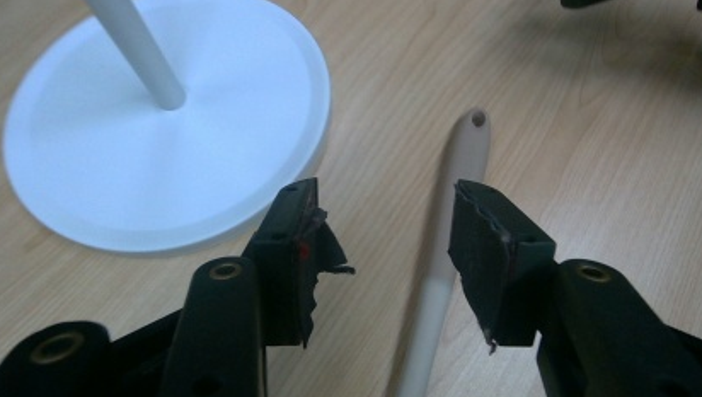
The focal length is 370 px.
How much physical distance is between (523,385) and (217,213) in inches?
7.40

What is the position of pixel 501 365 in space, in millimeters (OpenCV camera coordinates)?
(78, 86, 190)

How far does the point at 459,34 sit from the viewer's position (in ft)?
0.914

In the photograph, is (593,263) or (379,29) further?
(379,29)

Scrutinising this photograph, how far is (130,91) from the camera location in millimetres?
249

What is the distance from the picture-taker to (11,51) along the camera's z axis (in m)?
0.274

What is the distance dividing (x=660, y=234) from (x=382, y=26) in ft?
0.755

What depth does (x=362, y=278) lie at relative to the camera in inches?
8.21

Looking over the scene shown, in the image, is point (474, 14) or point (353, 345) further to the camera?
point (474, 14)

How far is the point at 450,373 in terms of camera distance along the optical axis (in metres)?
0.189

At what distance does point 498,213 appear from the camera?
0.084 m

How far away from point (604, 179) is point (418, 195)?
118 millimetres

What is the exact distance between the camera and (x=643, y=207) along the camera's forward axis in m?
0.222

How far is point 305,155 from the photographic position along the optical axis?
0.227 metres

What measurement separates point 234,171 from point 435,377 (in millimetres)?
161

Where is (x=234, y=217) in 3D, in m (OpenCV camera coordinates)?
(-0.067, 0.011, 0.211)

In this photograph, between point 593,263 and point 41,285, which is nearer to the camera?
point 593,263

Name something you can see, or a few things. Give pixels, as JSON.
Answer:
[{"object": "beige utensil handle", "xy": [447, 249]}]
